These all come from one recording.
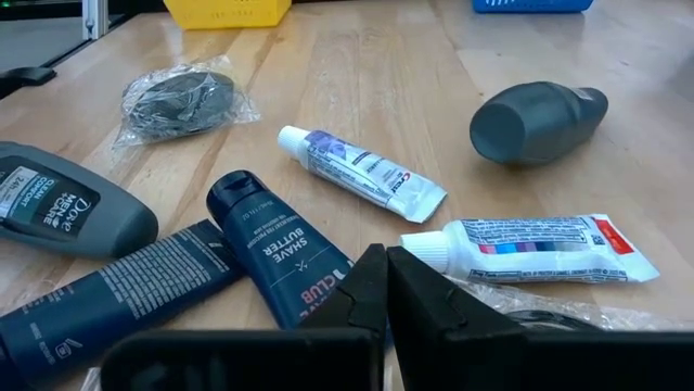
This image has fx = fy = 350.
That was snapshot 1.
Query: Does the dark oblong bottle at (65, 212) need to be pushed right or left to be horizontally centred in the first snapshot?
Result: right
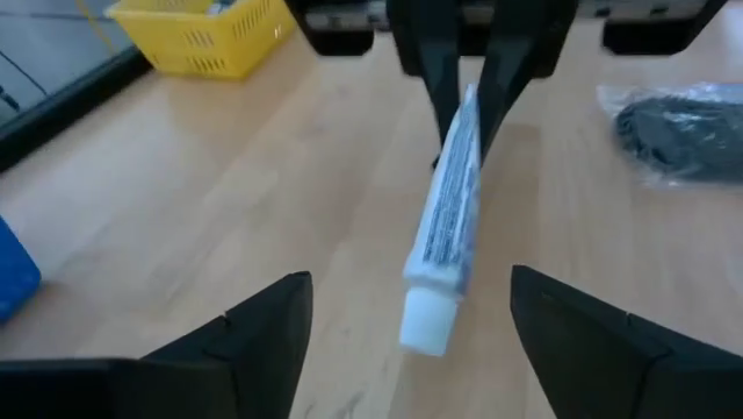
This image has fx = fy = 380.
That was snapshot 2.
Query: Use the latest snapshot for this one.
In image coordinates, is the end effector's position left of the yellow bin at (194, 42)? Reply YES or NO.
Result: NO
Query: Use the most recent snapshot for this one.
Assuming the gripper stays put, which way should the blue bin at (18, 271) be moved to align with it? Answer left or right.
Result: right
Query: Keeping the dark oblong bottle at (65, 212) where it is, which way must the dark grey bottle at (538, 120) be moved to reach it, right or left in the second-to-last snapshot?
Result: left
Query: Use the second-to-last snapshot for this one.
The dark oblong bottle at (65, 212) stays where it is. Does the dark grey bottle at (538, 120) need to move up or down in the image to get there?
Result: down
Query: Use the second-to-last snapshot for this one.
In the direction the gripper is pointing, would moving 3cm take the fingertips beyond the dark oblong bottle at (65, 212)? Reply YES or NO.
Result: NO
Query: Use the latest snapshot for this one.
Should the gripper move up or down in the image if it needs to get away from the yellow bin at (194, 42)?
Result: down
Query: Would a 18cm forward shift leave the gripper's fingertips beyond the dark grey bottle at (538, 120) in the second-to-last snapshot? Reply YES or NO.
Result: YES
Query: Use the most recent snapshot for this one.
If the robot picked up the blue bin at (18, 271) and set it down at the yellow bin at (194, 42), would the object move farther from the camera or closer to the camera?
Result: farther
